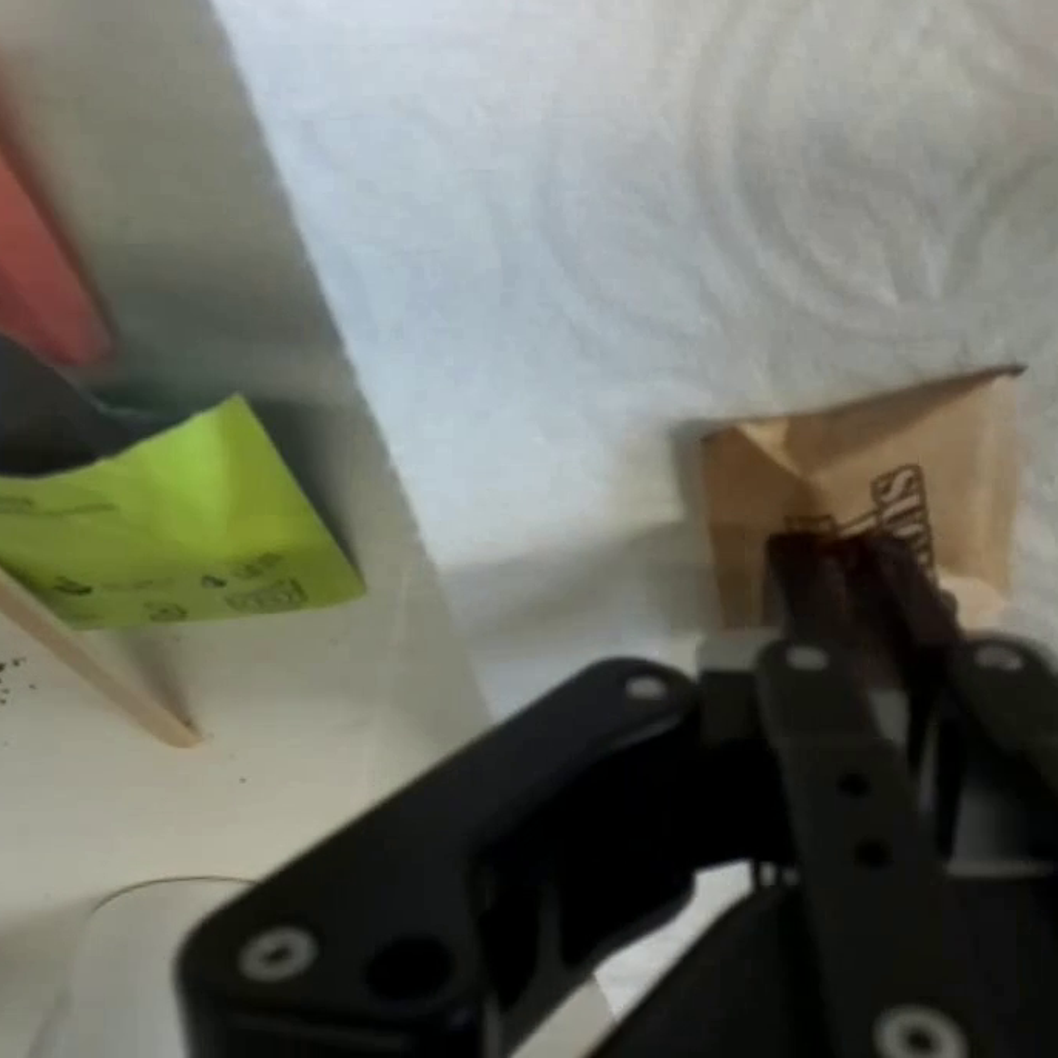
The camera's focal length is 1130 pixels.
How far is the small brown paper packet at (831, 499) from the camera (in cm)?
16.4
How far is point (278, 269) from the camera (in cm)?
15.4
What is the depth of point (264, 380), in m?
0.165
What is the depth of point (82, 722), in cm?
21.4
